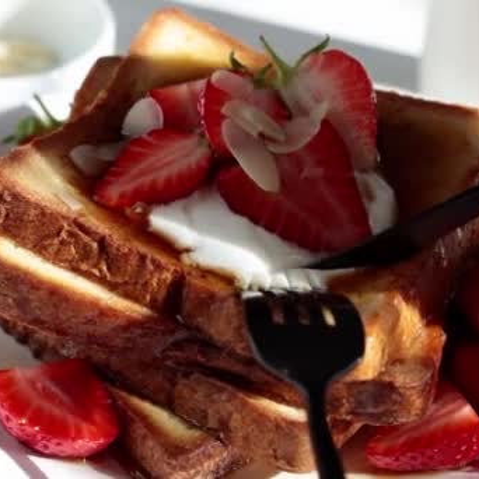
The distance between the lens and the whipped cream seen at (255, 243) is 0.502 m.
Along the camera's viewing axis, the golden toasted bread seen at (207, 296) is 0.491 m out.
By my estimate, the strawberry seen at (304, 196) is 0.506 m from the camera.
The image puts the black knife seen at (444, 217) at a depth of 0.491 m.
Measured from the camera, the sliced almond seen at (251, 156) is 0.506 m away.
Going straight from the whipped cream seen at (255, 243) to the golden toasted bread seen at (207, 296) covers 0.020 m.
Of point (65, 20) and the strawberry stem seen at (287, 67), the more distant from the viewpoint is point (65, 20).
